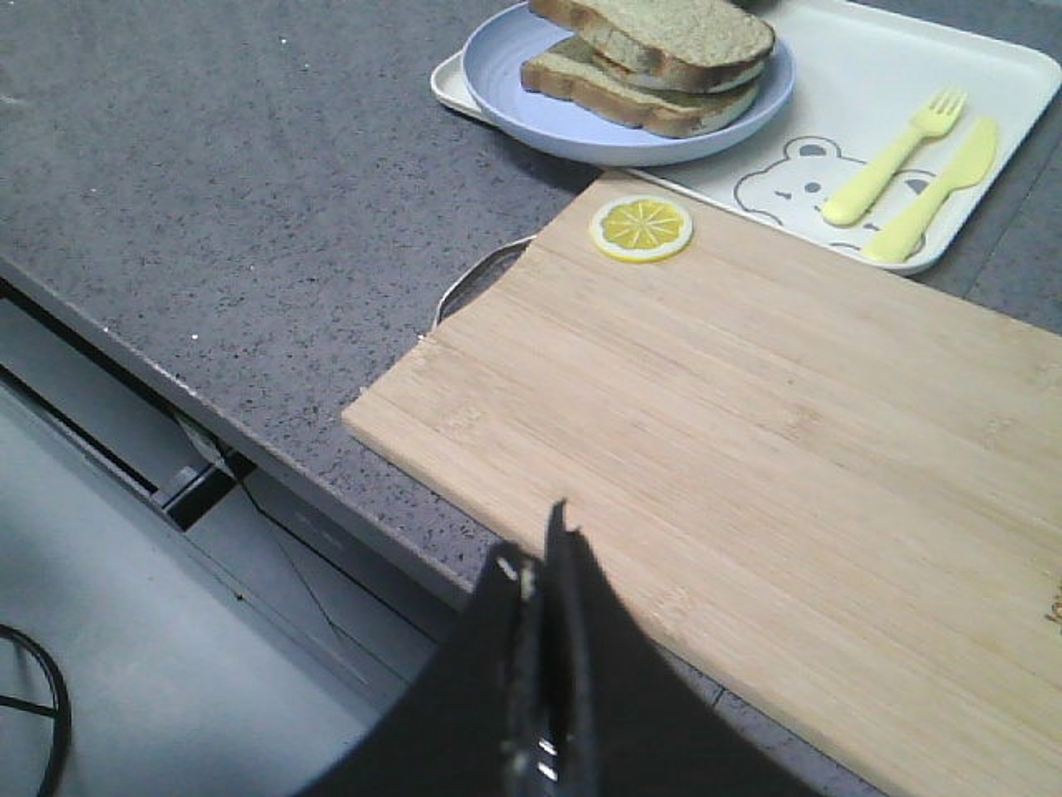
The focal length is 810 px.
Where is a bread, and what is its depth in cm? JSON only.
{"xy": [566, 73], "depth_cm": 55.2}
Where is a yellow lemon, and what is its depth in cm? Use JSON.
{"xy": [639, 228], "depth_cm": 46.8}
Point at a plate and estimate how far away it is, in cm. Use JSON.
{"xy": [521, 120], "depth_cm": 55.6}
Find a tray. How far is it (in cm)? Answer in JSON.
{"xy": [772, 178], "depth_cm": 51.4}
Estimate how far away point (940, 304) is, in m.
0.42
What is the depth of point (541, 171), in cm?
54.3
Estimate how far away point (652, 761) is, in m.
0.06
